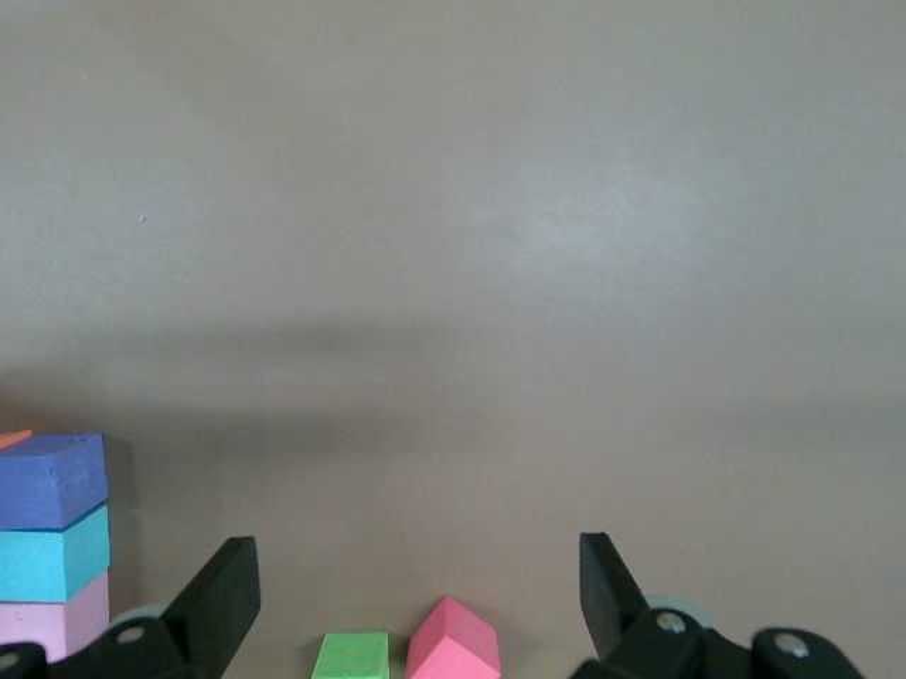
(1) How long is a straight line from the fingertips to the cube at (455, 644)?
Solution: approx 351 mm
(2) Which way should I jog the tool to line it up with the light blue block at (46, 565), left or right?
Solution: My answer: left.
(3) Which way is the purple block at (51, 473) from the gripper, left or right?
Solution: Left, no doubt.
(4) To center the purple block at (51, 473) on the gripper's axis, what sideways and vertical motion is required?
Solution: The gripper should go 312 mm left and 77 mm down.
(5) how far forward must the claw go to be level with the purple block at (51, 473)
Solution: Approximately 267 mm.
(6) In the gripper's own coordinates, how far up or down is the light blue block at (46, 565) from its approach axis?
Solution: Go 155 mm down.
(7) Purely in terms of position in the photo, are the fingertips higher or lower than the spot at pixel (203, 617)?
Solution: The fingertips are higher in the photo.
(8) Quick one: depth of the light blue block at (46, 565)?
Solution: About 444 mm from the camera.
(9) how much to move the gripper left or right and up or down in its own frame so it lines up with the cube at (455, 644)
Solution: Aligning the claw with the cube at (455, 644) in the gripper's own frame takes 12 mm right and 226 mm down.
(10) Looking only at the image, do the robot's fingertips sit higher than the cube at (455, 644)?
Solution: Yes.
